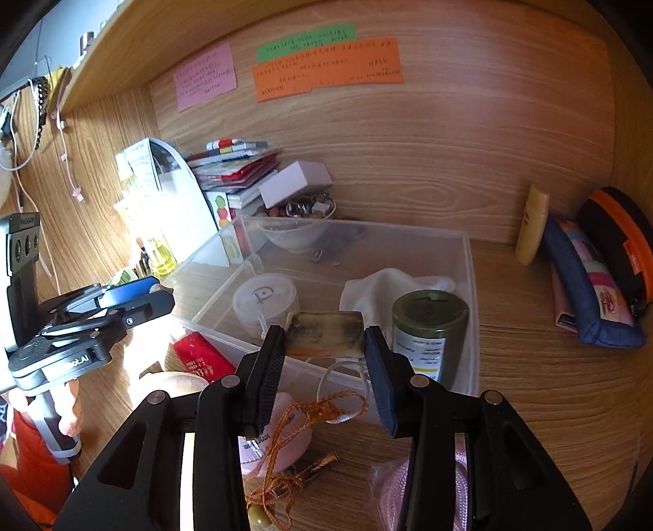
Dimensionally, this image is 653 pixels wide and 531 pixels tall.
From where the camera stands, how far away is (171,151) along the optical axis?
0.23 metres

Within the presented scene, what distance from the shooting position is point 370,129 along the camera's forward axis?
0.28m

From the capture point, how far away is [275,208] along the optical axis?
0.32 m

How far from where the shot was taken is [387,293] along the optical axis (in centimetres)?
18.5

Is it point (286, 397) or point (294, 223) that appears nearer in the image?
point (286, 397)

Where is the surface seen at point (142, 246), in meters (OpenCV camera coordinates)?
(-0.346, -0.048, 0.391)

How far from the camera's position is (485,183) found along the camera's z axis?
260 millimetres

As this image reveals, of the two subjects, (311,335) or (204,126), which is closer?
(311,335)

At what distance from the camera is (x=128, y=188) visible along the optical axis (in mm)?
277

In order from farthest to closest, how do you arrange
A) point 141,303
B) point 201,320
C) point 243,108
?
point 243,108
point 201,320
point 141,303

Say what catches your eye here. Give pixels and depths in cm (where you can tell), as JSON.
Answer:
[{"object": "green jar", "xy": [428, 326], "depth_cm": 10.6}, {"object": "clear plastic bin", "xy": [469, 294]}, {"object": "brownish flat block", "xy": [324, 333], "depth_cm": 12.1}]

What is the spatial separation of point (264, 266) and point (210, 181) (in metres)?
0.13

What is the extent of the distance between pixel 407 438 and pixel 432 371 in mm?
74

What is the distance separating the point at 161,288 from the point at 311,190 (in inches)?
8.53

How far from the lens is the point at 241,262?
308 millimetres

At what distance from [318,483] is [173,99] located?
58.2 centimetres

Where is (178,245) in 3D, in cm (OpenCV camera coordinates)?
(-24.4, -4.4, 37.4)

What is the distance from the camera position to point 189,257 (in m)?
0.23
